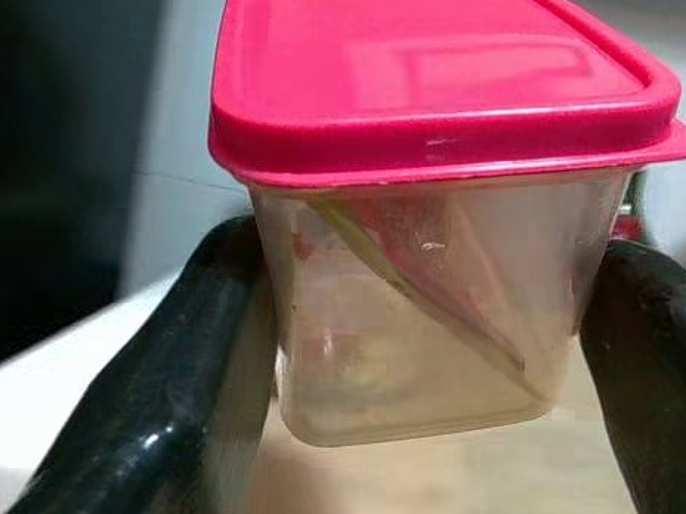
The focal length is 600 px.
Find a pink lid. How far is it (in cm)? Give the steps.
Location: (479, 67)
Edges: (215, 73), (665, 67)
Span in pixels = √((665 - 215)² + (73 - 67)²) = 450 px
Real span ≈ 6.1 cm
Distance = focal length × real span / span in pixels = 600 × 6.1 / 450 = 8.1 cm
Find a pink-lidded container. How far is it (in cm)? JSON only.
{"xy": [436, 130], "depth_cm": 6.8}
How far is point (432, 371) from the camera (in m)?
0.102
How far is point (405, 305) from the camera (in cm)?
9.1
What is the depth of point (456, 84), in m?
0.075
